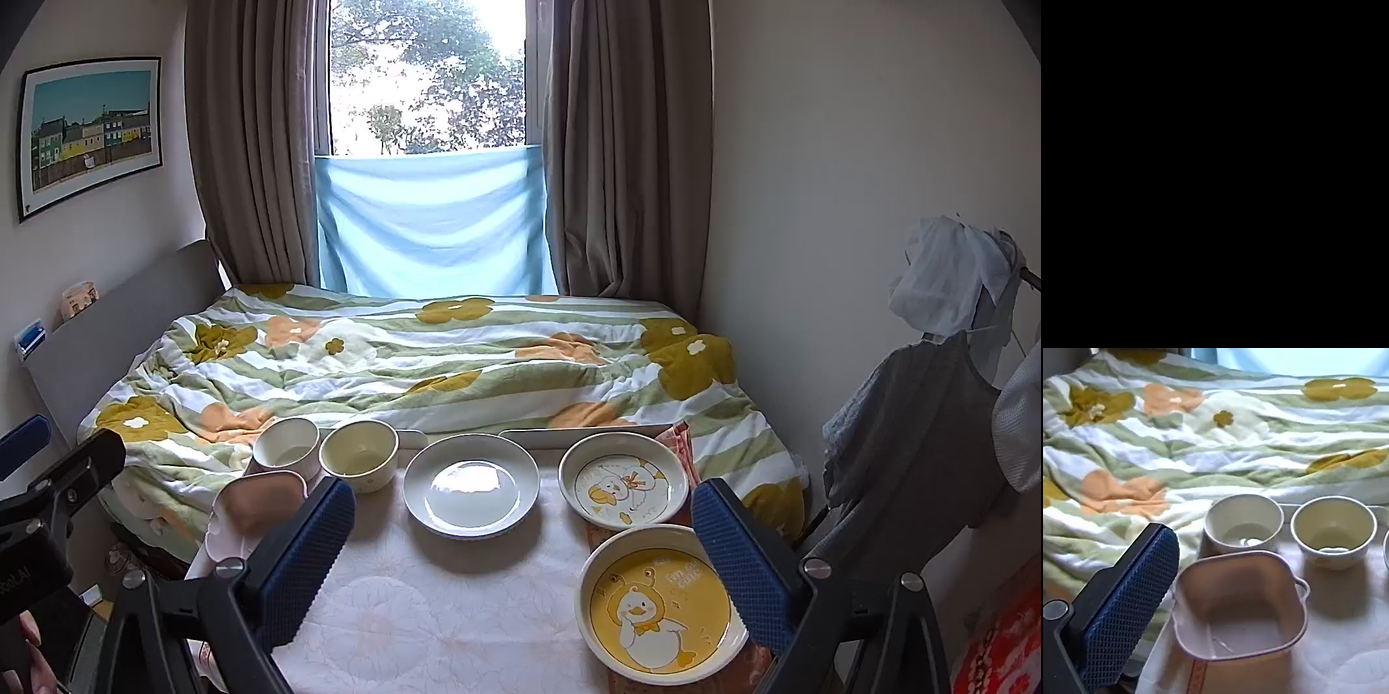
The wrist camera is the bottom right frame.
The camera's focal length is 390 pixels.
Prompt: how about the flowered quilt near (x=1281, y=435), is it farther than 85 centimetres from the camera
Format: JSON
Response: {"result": true}

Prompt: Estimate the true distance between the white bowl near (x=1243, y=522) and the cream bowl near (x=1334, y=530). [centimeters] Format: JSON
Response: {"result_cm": 14.0}

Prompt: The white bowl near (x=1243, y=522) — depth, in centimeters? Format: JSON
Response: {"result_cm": 60.3}

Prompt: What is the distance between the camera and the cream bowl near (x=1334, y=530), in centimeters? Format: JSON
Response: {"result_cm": 55.1}

